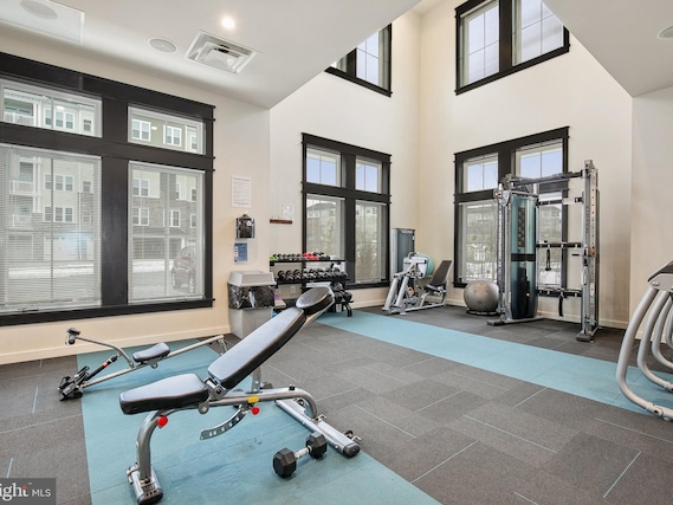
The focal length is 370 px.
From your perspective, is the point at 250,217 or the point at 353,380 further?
the point at 250,217

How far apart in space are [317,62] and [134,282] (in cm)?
319

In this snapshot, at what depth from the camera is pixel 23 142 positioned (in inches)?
145

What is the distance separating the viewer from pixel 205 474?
74.3 inches

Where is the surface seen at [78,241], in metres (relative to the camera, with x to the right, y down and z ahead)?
(-2.72, -0.11, 4.01)

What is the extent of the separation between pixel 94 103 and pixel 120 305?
222cm

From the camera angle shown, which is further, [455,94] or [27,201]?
[455,94]

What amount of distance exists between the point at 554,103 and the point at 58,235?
7.09m

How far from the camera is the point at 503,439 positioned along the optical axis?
2157 millimetres

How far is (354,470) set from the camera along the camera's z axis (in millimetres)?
1882

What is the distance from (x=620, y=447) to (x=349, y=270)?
5180 millimetres

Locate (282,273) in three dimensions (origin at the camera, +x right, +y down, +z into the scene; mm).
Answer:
(-832, 328, 5735)

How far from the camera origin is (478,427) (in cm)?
230

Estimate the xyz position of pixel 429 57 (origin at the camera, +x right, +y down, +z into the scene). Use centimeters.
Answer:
(208, -432, 805)

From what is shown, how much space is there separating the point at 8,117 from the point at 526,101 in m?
7.08

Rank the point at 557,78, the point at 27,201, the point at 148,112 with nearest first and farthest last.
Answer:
1. the point at 27,201
2. the point at 148,112
3. the point at 557,78

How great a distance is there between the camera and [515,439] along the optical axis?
2.15 m

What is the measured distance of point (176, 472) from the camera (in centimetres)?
191

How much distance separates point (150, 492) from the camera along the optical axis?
167 cm

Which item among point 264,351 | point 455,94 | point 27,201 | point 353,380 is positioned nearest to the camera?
point 264,351

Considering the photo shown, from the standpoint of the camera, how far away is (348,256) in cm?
695

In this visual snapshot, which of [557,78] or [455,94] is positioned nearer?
[557,78]

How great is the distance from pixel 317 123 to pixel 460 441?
570cm
